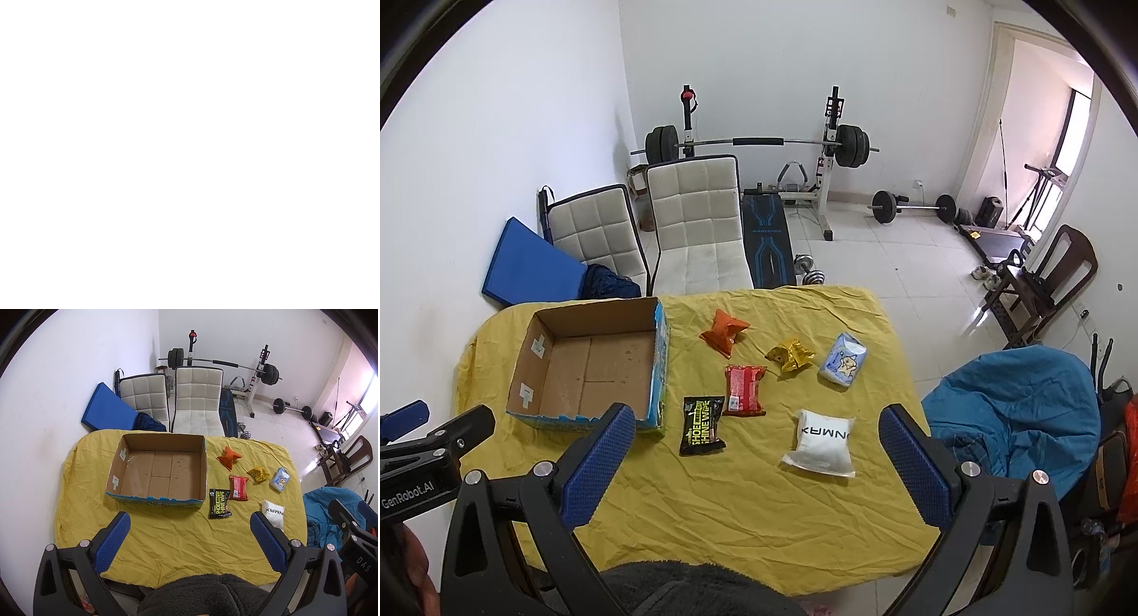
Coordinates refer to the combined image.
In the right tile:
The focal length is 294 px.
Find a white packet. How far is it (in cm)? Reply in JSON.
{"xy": [821, 443], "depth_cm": 43.6}
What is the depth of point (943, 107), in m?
1.510
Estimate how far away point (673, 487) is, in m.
0.422
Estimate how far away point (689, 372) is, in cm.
55.8
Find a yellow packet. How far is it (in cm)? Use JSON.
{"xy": [790, 356], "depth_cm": 54.4}
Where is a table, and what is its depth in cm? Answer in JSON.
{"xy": [712, 497], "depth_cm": 41.5}
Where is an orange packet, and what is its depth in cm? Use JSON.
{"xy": [725, 330], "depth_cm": 57.6}
